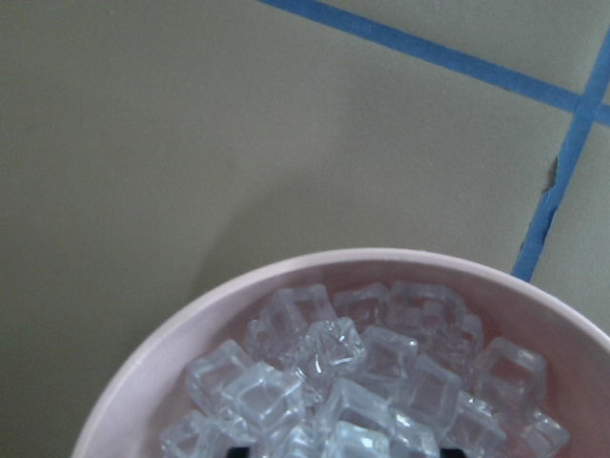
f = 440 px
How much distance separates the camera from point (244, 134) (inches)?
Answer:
9in
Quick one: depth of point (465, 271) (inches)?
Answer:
5in
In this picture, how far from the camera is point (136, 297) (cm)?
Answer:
23cm
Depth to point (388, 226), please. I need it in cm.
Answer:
23cm
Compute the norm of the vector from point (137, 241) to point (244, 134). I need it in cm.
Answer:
8cm
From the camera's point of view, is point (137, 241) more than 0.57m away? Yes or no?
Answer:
no
